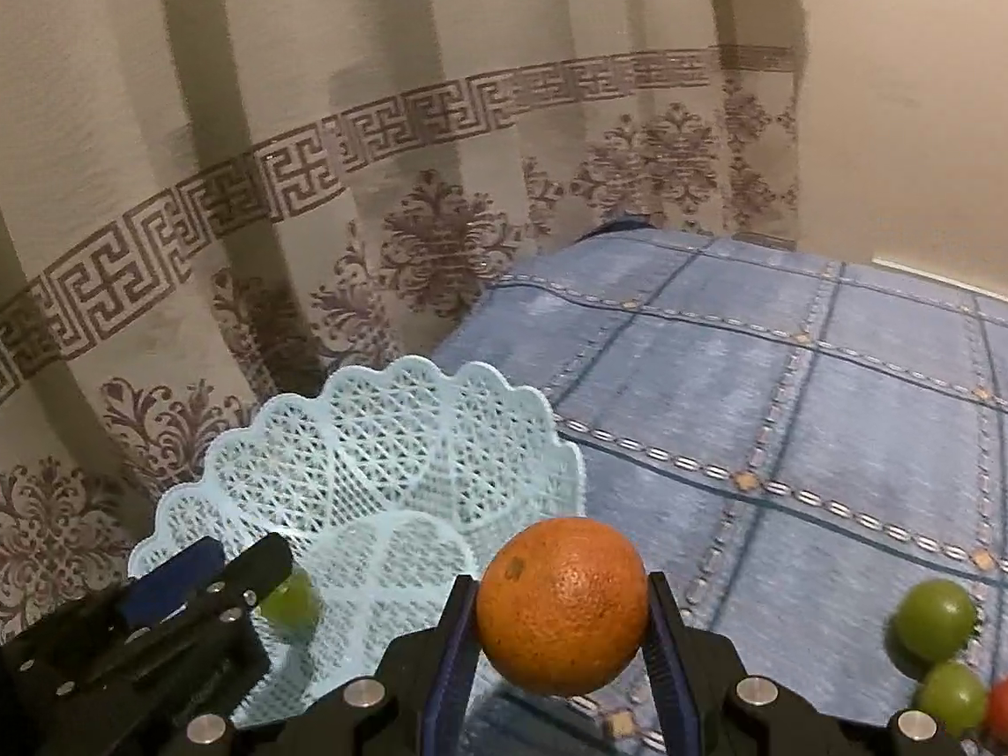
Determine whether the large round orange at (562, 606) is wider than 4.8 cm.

no

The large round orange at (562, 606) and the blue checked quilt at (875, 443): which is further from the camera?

the blue checked quilt

